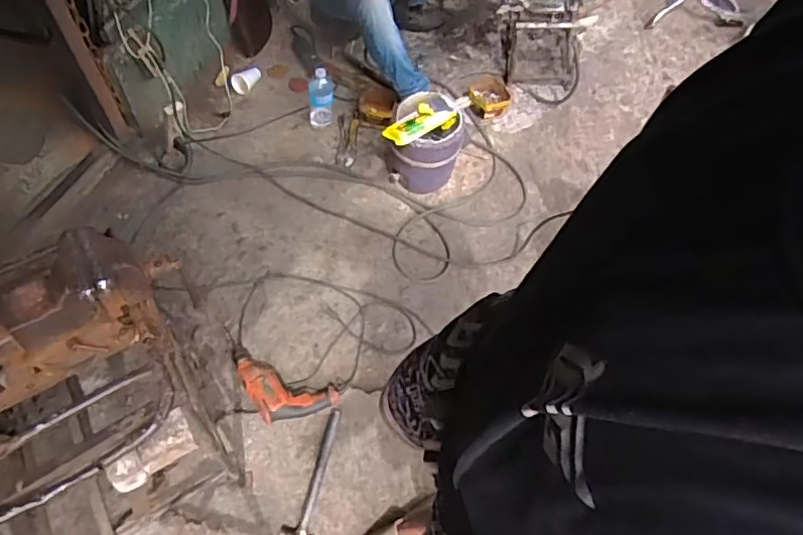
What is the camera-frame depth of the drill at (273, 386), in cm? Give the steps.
Edge pixels: (231, 349), (340, 397)
Physical span across the view ≈ 31.0 cm
Span in pixels = √((340 - 231)² + (397 - 349)²) = 119 px
Focal length ≈ 580 px
Depth = focal length · physical span / span in pixels = 580 · 31.0 / 119 = 151.1 cm
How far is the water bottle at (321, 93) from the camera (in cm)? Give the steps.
Edge pixels: (320, 67), (322, 127)
Physical span across the view ≈ 19.9 cm
Span in pixels = √((322 - 320)² + (127 - 67)²) = 60 px
Depth = focal length · physical span / span in pixels = 580 · 19.9 / 60 = 192.4 cm
